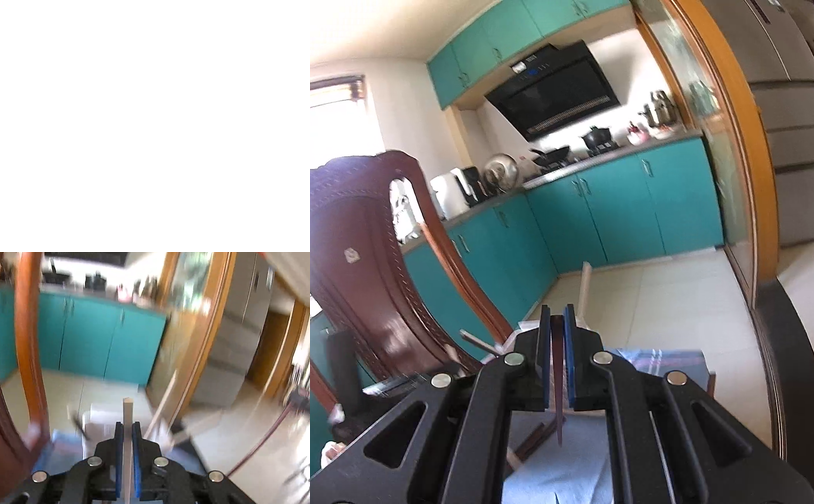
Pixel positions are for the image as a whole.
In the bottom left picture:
1. Is the pale container @ (102, 420) less than 100 mm away from where the picture was taken?
nope
2. Say whether the surface at (61, 290) sits closer to the lens than the surface at (272, 412) does.
yep
3. Which is farther out, the surface at (94, 347) or the surface at (164, 280)?
the surface at (164, 280)
4. How far apart are the surface at (164, 280) and the surface at (272, 412) in real space, point to point in millimetres?
approx. 2656 mm
5. Tell me the distance from the camera to the surface at (15, 360). I need it in millimetres.
approx. 1162 mm
6. Could you work out the distance between the pale container @ (102, 420) and the surface at (220, 455) in millimetres?
approx. 1210 mm
7. Camera-to-surface at (250, 478) range in millimetres?
approx. 1088 mm
8. I'd like the distance from the camera to the surface at (220, 455). I need it in millimetres.
approx. 1198 mm
